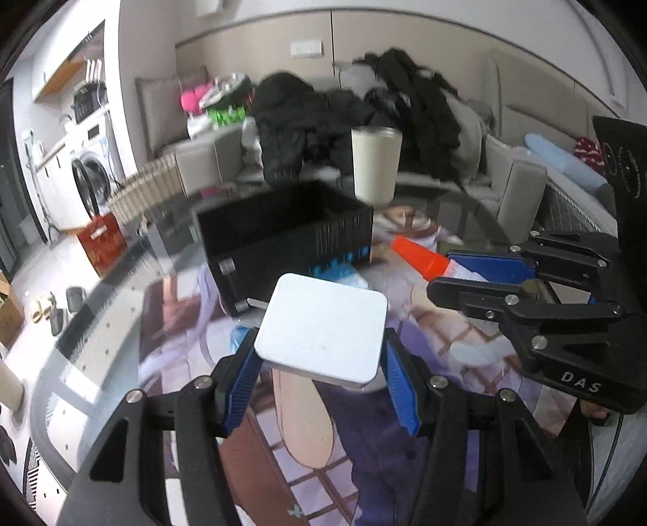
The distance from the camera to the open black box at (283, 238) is 21.5 centimetres.
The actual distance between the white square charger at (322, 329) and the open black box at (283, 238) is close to 12.5 centimetres.
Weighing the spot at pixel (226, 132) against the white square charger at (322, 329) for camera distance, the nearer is the white square charger at (322, 329).
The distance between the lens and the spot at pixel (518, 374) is 16.4 centimetres.
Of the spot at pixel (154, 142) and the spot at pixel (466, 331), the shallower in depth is the spot at pixel (466, 331).
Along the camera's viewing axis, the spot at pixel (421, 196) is 45.2 centimetres out.
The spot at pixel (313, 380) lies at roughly 18.6 centimetres from the camera.
